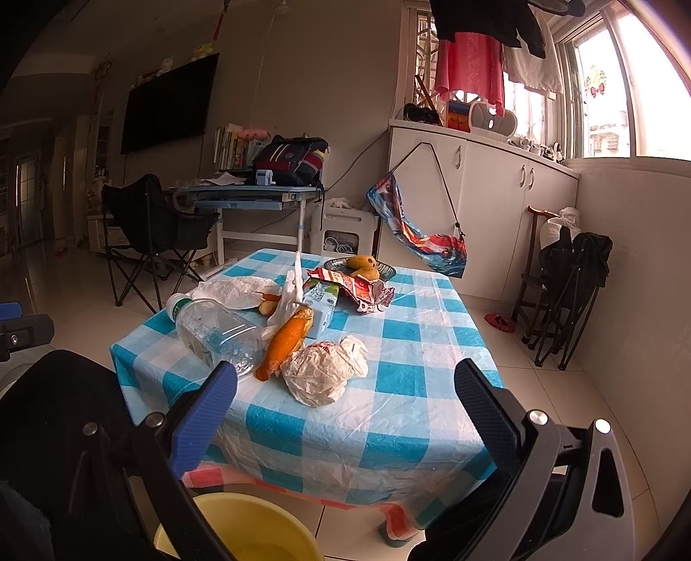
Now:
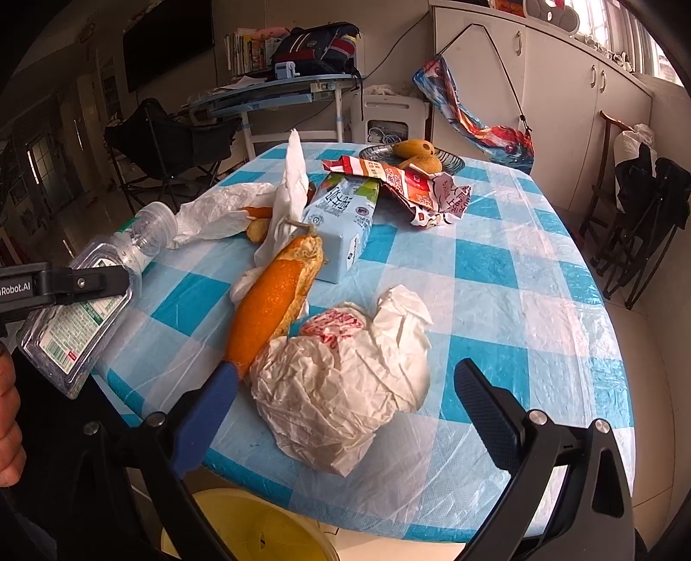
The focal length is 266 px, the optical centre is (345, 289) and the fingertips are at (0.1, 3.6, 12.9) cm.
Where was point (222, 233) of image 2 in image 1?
[242, 305]
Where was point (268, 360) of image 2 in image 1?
[293, 358]
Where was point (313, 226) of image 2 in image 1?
[308, 304]
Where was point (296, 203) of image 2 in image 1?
[299, 292]
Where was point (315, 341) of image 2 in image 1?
[317, 347]
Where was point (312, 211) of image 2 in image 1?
[306, 297]
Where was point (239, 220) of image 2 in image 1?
[255, 299]
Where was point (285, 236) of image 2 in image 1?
[294, 308]
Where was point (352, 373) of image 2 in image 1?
[335, 357]
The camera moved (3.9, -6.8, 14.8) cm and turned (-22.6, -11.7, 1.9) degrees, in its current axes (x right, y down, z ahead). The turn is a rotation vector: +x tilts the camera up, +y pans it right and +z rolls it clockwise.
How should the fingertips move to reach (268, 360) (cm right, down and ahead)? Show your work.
Match in image 1: (293, 358)
Lens distortion: small
Without the rotation = (293, 358) rotated by (22.6, 11.7, -1.9) degrees = (350, 251)
Parallax in y = 251 − 360 = -109 px
Pixels from centre = 251 − 289 = -38 px
Depth = (focal length × move down − pixels from centre × move ahead) / parallax = (266 × (-6.8) − (-38) × 14.8) / (-109) = (-1808.8 − (-562.4)) / (-109) = -1246.4 / (-109) = 11.4 cm
Right of the camera ≈ -3.5 cm
Down from the camera ≈ 3.3 cm
From the fingertips = (right, down, depth) − fingertips = (-3.5, 3.3, 11.4) − (0.1, 3.6, 12.9) = (-3.6, -0.3, -1.5) cm
Between the fingers? maybe
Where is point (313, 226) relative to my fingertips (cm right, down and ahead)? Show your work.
Match in image 1: (308, 304)
Lens distortion: small
Without the rotation = (308, 304) rotated by (22.6, 11.7, -1.9) degrees = (361, 196)
Parallax in x = 361 − 313 = 48 px
Pixels from centre = 361 − 345 = 16 px
Depth = (focal length × move right − pixels from centre × move ahead) / parallax = (266 × 3.9 − 16 × 14.8) / 48 = (1037.4 − 236.8) / 48 = 800.6 / 48 = 16.7 cm
Right of the camera = (x − centre x) × depth / focal length = (313 − 345) × 16.7 / 266 = -2.0 cm
Down from the camera = (y − centre y) × depth / focal length = (226 − 289) × 16.7 / 266 = -4.0 cm
From the fingertips = (right, down, depth) − fingertips = (-2.0, -4.0, 16.7) − (0.1, 3.6, 12.9) = (-2.1, -7.6, 3.8) cm
Between the fingers? no
